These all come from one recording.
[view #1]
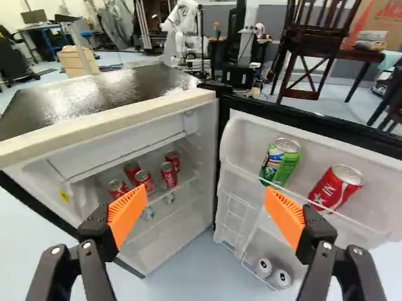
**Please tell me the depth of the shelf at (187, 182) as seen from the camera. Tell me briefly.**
Approximately 65.9 cm.

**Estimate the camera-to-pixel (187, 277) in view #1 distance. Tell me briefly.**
Its depth is about 71.6 cm.

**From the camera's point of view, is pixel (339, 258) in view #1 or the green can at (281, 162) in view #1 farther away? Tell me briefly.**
The green can at (281, 162) in view #1, I'd say.

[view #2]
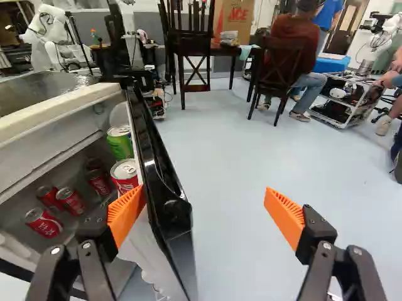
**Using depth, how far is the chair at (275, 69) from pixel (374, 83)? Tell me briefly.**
Around 114.5 cm.

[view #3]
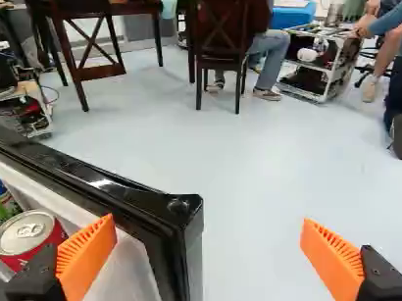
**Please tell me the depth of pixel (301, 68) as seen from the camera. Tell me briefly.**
Looks like 237.2 cm.

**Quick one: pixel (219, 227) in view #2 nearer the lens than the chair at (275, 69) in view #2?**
yes

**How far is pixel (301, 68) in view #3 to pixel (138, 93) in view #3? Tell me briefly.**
It comes to 164.5 cm.

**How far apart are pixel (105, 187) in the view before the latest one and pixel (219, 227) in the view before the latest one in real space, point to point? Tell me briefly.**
Straight line: 64.3 cm.

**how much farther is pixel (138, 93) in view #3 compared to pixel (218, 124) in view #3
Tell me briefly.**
50.8 cm behind.

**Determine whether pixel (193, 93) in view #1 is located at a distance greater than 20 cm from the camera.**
yes

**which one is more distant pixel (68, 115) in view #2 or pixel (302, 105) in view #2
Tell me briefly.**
Pixel (302, 105) in view #2, by depth.

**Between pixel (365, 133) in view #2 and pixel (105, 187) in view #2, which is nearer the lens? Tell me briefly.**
The nearer one is pixel (105, 187) in view #2.

